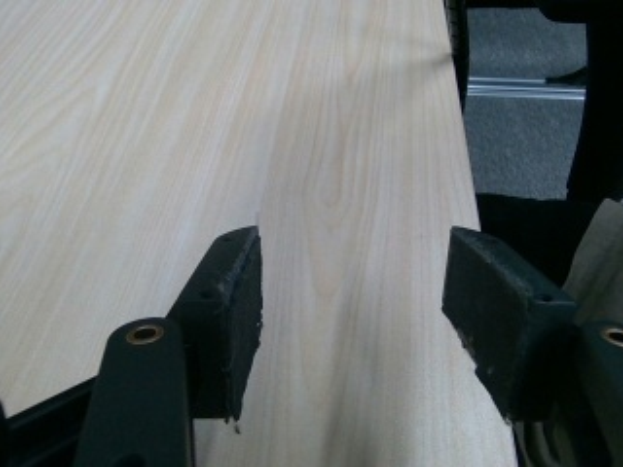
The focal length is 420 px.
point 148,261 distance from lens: 197 mm
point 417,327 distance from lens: 170 mm
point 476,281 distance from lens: 89 mm
